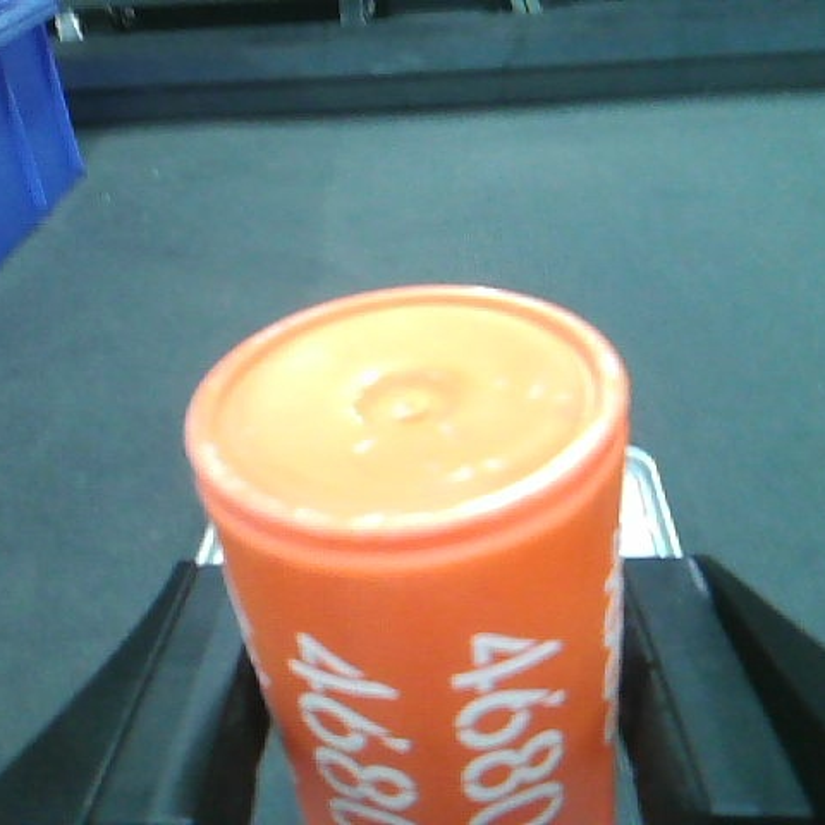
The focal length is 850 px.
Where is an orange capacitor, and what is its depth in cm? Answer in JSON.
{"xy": [418, 569], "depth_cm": 7.0}
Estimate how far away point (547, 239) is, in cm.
71.1
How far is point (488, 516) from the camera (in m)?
0.070
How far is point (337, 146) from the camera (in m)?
0.921
